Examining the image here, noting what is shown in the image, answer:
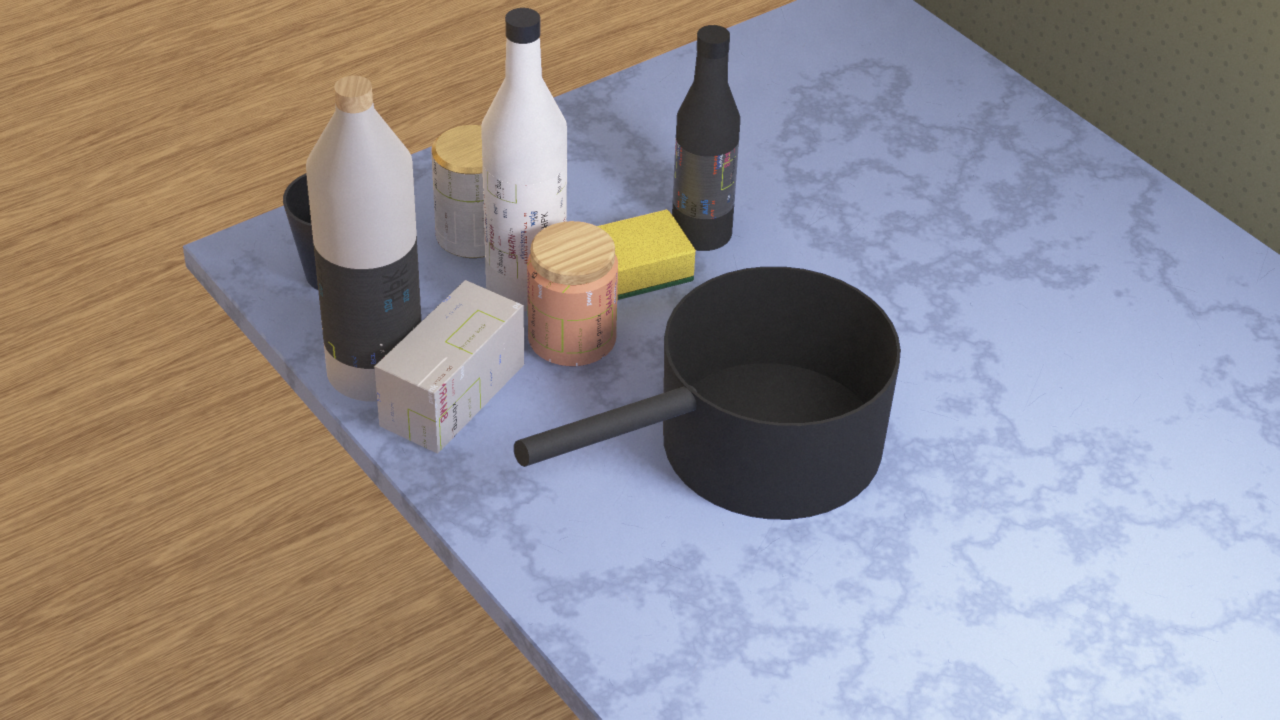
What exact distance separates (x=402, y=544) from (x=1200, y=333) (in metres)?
1.294

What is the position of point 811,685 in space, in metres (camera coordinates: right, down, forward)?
(0.135, 0.256, 1.663)

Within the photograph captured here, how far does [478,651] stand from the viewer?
2.780 meters

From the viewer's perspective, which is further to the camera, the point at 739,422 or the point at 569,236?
the point at 569,236

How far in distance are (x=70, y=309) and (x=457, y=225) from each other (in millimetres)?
1433

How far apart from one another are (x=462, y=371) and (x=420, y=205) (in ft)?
1.058

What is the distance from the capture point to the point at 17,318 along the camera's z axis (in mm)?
3232

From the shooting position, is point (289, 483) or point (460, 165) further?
point (289, 483)

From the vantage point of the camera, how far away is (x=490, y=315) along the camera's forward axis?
1862 mm

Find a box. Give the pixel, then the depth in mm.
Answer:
[450, 366], 1813 mm

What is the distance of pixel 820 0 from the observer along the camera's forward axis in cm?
237.7

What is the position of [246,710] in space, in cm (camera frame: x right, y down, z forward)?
(-50.3, 44.8, 269.9)

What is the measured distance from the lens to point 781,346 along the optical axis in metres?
1.915

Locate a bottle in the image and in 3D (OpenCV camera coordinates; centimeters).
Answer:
(362, 239), at (-23.1, -10.0, 175.7)

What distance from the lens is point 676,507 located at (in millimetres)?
1799

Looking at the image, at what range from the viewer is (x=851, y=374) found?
1893mm

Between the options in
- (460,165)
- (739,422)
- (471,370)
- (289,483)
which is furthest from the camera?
(289,483)

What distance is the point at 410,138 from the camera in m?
3.591

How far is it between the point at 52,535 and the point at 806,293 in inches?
56.84
